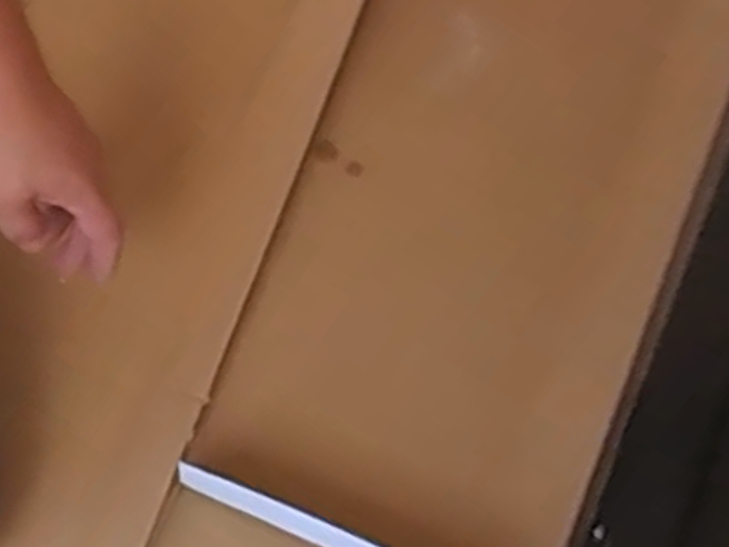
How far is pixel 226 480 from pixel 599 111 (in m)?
0.523

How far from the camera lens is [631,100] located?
95.1 centimetres

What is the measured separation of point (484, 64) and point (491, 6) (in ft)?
0.171

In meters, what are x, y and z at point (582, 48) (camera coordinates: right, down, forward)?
(0.194, -0.202, 0.962)

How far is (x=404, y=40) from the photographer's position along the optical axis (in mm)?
1028

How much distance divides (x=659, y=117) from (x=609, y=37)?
8.6cm

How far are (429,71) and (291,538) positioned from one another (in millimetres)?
520

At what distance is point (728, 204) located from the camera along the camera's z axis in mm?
1170

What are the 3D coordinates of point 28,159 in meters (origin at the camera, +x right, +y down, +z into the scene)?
(-0.175, -0.060, 0.523)

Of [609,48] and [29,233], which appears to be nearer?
[29,233]

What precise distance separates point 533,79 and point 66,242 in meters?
0.538

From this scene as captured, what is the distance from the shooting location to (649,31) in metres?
0.937

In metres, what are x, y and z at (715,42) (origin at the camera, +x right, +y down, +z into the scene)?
(0.294, -0.194, 0.916)

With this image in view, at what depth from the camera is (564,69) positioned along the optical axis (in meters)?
0.976

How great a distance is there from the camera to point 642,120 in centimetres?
94.8

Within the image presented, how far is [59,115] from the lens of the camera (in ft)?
1.777

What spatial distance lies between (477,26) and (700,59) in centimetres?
19.7

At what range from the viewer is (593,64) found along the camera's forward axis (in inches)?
37.77

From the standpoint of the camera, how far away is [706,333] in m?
1.236
